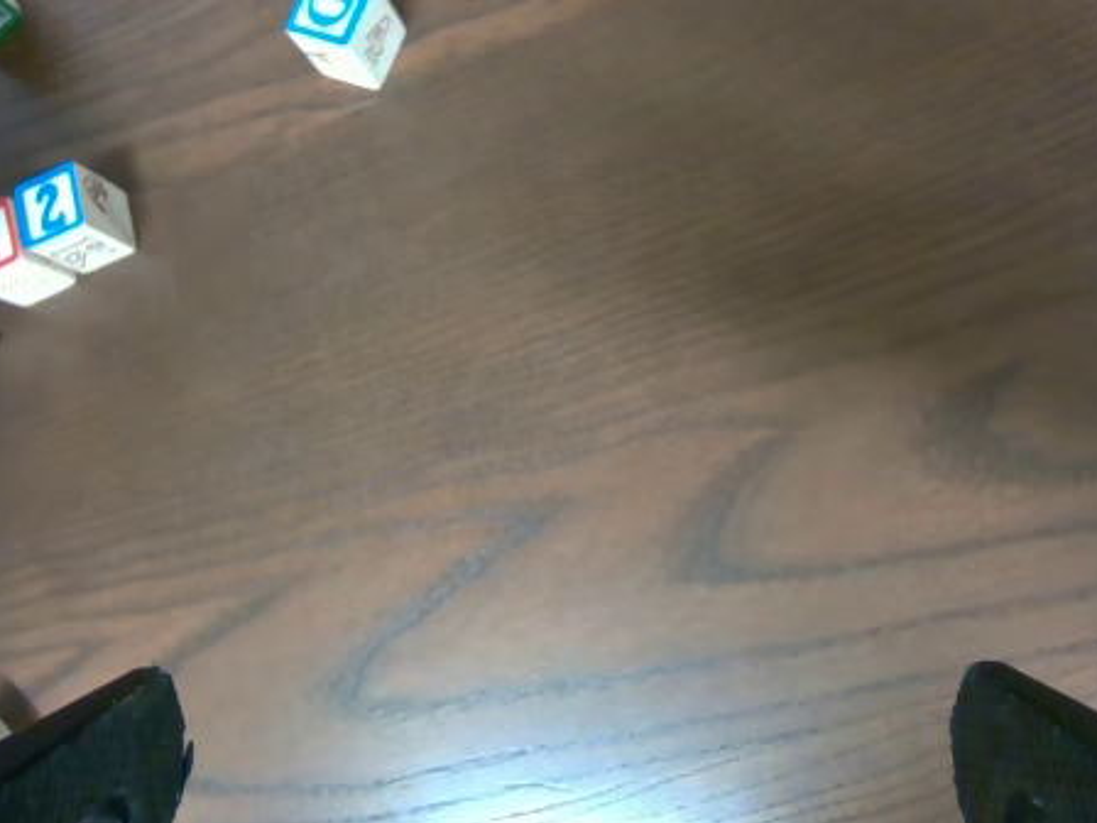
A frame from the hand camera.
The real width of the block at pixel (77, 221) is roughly 45 mm.
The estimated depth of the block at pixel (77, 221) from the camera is 308 mm.
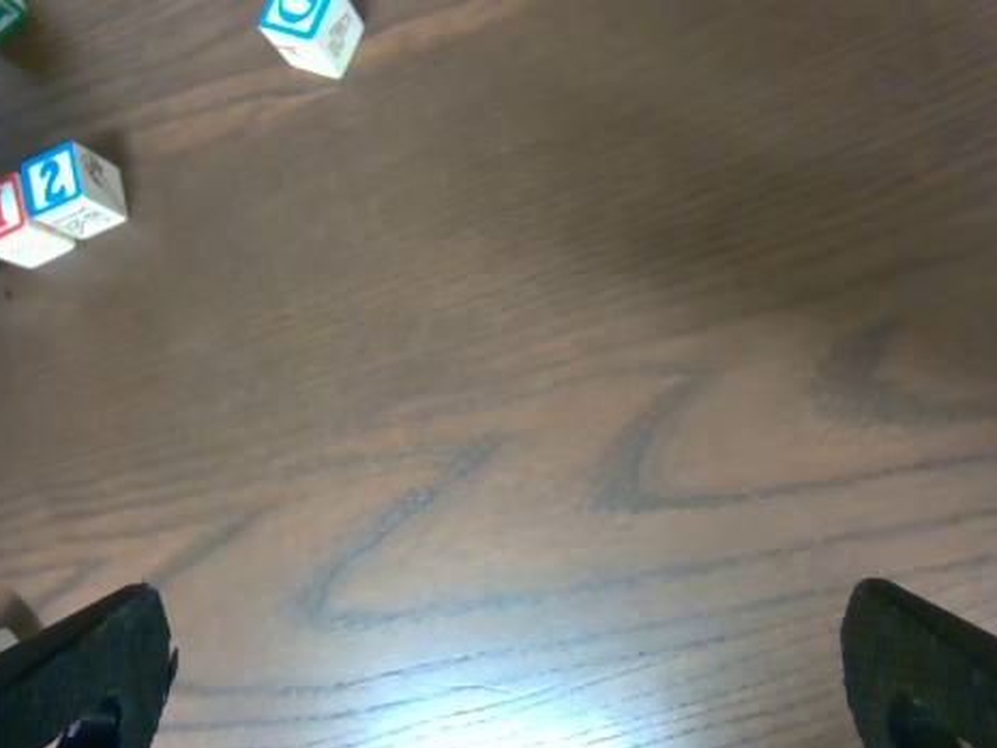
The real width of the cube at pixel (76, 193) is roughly 44 mm.
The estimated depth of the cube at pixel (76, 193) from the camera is 308 mm.
